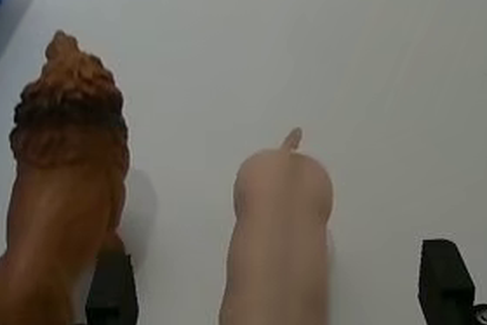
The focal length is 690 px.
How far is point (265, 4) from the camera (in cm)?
31.8
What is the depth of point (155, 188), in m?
0.252
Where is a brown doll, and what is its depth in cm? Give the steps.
Position in the image: (70, 134)
Opposite edges: (12, 197), (119, 216)
Size in pixels = sqrt((119 - 12)^2 + (216 - 197)^2) = 109 px
Actual size: about 3.2 cm
Depth = focal length * actual size / size in pixels = 690 * 3.2 / 109 = 20.3 cm
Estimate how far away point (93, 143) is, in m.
0.196
